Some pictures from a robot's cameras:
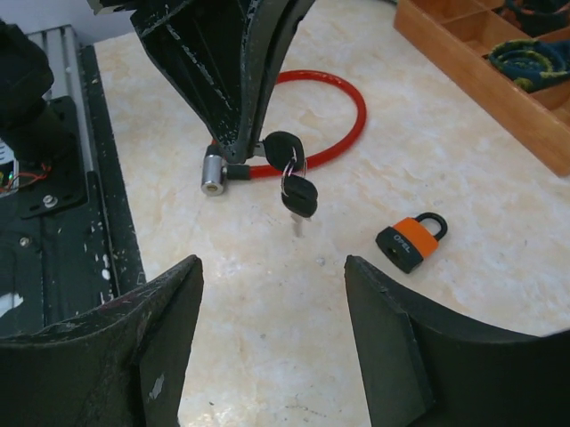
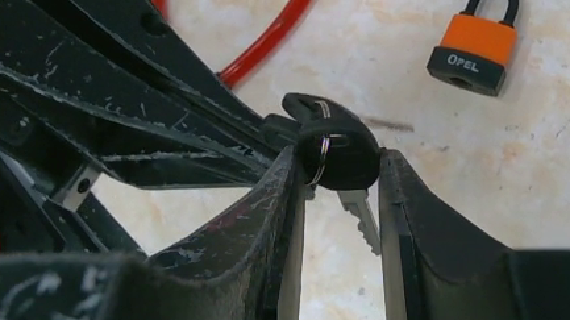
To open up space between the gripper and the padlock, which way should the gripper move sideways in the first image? left
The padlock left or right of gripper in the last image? right
